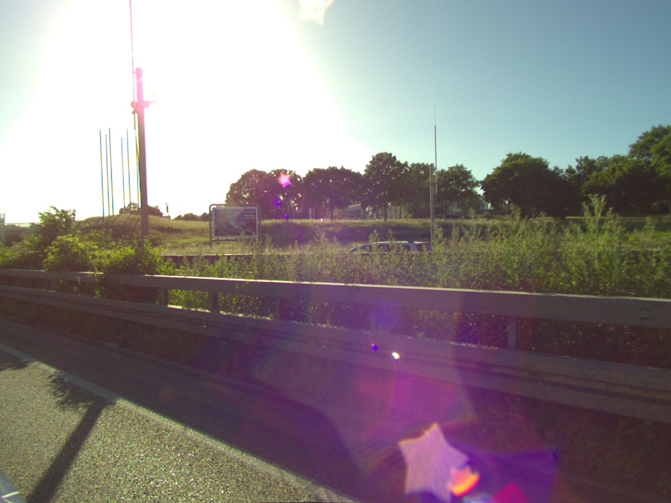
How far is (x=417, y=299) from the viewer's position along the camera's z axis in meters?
3.84

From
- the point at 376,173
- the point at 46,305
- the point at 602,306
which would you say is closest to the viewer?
the point at 602,306

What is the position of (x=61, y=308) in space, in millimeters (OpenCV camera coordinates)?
(-5745, 1167, 8413)

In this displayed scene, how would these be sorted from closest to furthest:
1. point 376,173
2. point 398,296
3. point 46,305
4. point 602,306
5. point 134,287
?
point 602,306 < point 398,296 < point 134,287 < point 46,305 < point 376,173

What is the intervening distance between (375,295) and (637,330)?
85.5 inches

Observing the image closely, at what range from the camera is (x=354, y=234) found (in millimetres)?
68557

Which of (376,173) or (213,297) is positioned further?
(376,173)

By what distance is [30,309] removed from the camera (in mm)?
9231

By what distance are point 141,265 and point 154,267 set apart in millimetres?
236

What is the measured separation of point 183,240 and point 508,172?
187 feet

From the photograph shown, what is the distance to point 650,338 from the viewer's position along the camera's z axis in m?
3.60

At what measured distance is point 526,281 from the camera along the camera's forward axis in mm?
3871

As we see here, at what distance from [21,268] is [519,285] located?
13009 mm

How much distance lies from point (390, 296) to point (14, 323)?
9223 mm

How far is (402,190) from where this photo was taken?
78.7m

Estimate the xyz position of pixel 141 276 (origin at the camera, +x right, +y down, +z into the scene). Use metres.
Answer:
(-3.18, 0.39, 6.68)

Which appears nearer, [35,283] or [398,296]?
[398,296]

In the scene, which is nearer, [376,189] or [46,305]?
[46,305]

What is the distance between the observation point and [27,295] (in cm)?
965

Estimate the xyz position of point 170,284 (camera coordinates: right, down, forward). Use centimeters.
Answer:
(-250, 48, 618)

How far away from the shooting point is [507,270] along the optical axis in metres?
3.96

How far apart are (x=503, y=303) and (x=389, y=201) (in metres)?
76.1

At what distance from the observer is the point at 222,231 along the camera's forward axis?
68656 mm
